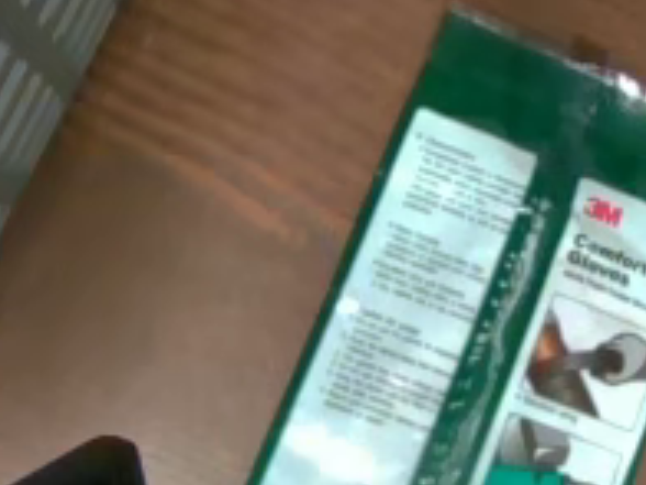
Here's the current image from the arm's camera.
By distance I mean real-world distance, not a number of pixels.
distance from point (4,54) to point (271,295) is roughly 173 mm
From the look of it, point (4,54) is 276 mm from the camera.
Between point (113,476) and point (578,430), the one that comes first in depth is point (113,476).
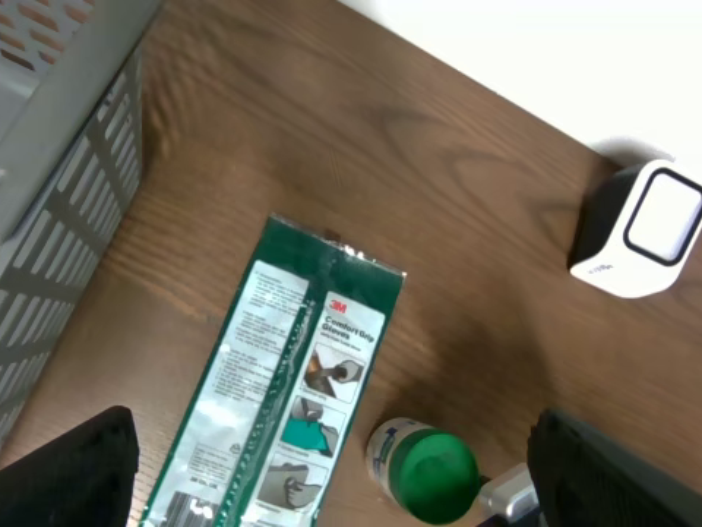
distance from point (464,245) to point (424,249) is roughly 45 mm
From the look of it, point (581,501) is 80 mm from the camera.
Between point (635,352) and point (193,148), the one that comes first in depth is point (193,148).
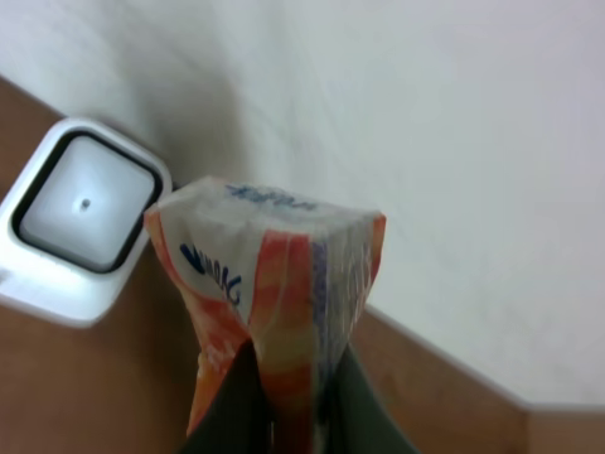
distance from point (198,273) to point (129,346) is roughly 281 mm
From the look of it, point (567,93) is 234 mm from the camera.
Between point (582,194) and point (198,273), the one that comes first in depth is point (198,273).
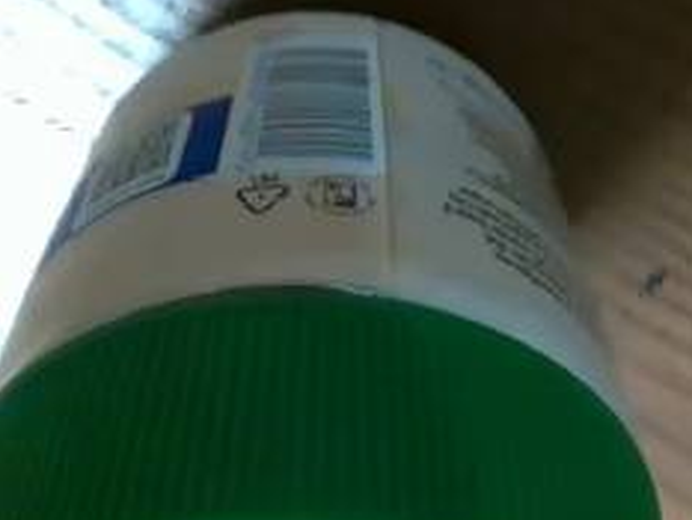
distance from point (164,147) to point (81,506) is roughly 47 mm
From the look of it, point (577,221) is 150 mm from the camera.
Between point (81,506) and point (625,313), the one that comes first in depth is point (81,506).
